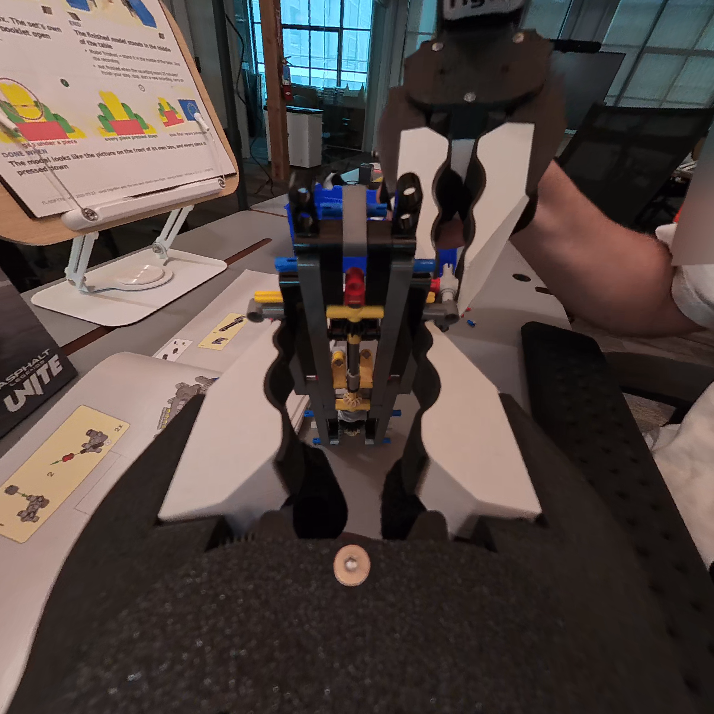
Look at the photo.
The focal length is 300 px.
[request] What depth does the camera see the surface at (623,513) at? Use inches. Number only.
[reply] 8.9
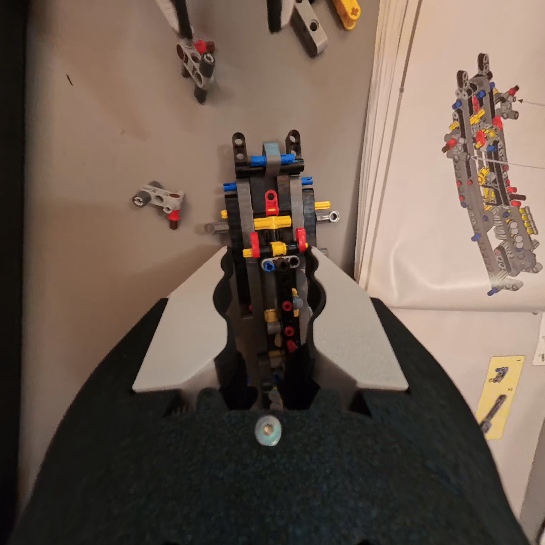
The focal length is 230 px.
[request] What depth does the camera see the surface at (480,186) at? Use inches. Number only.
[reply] 6.2
